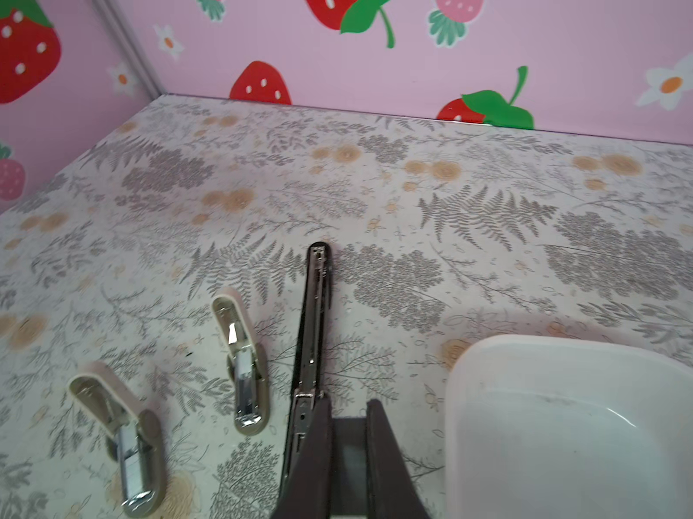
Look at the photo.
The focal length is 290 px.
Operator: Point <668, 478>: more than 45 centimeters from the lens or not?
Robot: no
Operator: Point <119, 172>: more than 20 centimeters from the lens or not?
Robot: yes
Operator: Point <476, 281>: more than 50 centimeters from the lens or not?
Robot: no
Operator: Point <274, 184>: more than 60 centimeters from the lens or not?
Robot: no
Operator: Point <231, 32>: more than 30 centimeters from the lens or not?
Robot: yes
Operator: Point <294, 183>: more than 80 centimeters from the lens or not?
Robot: no
